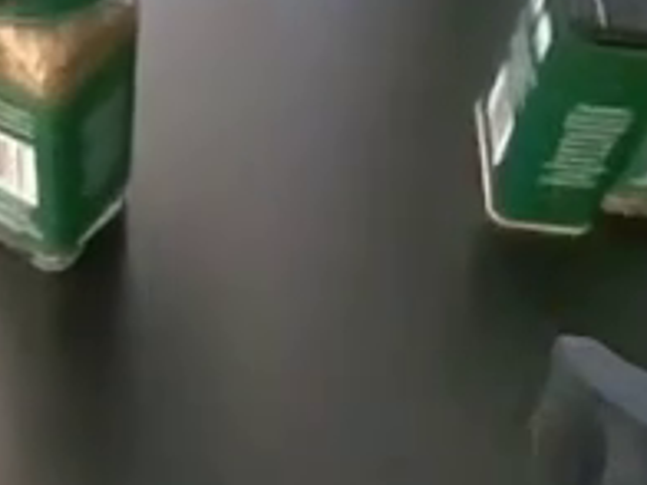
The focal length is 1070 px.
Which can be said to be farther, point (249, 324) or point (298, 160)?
point (298, 160)

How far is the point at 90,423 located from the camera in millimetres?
286

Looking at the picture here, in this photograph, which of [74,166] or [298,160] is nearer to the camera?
[74,166]

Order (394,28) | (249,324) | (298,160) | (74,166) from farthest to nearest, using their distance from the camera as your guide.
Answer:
1. (394,28)
2. (298,160)
3. (249,324)
4. (74,166)

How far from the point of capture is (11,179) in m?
0.282

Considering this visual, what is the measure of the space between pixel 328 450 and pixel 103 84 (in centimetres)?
11.5

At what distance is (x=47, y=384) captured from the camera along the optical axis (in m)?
0.291

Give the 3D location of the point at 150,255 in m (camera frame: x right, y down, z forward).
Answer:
(-0.054, 0.004, 0.324)

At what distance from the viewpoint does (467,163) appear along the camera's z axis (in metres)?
0.370

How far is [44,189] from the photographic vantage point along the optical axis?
0.281 meters

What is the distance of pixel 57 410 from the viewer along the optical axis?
286 millimetres

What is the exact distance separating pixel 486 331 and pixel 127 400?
10.9 centimetres

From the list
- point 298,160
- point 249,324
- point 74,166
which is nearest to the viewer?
point 74,166

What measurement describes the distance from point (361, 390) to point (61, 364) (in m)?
0.085

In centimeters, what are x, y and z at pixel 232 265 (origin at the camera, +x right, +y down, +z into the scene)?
(-2.9, 0.7, 32.8)

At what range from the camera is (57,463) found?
0.909 ft

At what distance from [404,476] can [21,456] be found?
102mm

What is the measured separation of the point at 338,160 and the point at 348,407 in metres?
0.093

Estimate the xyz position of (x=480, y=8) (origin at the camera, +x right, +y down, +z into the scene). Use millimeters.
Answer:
(58, -90, 424)

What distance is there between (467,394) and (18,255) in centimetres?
13.7

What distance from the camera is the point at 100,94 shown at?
0.885ft

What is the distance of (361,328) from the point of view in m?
0.322

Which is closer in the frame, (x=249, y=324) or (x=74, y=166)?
(x=74, y=166)
